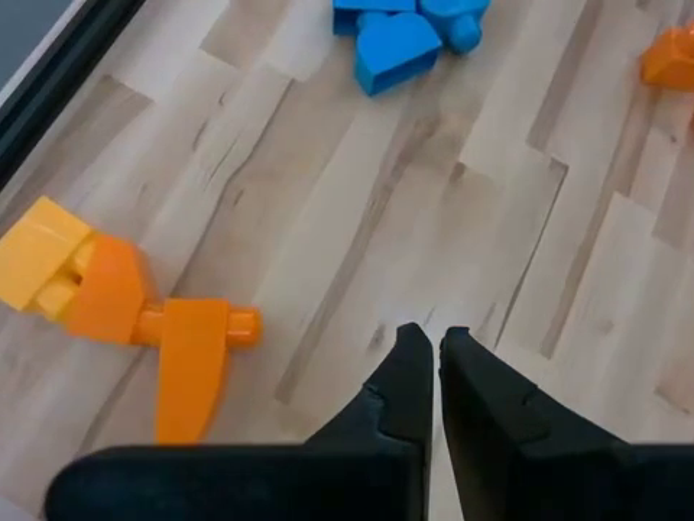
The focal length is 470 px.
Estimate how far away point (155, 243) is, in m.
0.33
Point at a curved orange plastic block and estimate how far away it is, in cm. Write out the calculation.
Location: (116, 288)
Endpoints: (96, 341), (132, 243)
Apparent size = √((132 − 96)² + (341 − 243)²) = 104 px
Real size ≈ 6.3 cm
Depth = focal length × real size ÷ apparent size = 470 × 6.3 ÷ 104 = 28.5 cm
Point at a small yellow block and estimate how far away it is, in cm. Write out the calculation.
Location: (29, 259)
Endpoints: (7, 304), (68, 213)
Apparent size = √((68 − 7)² + (304 − 213)²) = 110 px
Real size ≈ 6.4 cm
Depth = focal length × real size ÷ apparent size = 470 × 6.4 ÷ 110 = 27.3 cm
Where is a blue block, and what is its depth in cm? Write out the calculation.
Location: (398, 45)
Endpoints: (357, 54), (438, 54)
Apparent size = 438 − 357 = 81 px
Real size ≈ 6.5 cm
Depth = focal length × real size ÷ apparent size = 470 × 6.5 ÷ 81 = 37.7 cm
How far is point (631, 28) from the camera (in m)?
0.43
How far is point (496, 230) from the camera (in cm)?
37.0
